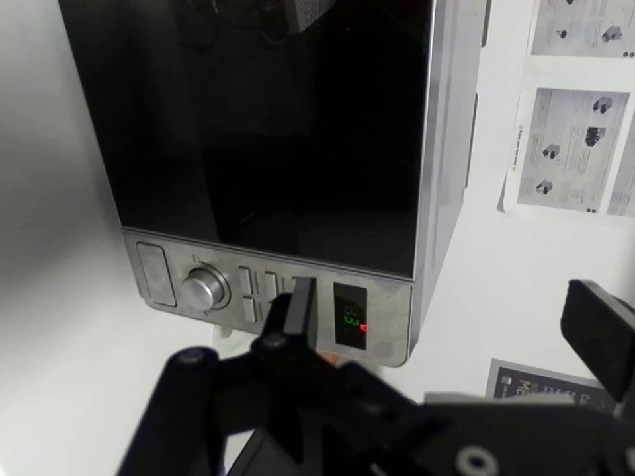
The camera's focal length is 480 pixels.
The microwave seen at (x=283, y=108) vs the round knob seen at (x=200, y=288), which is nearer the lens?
The microwave.

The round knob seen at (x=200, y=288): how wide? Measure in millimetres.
30 mm.

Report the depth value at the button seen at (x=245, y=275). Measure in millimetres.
341 mm.

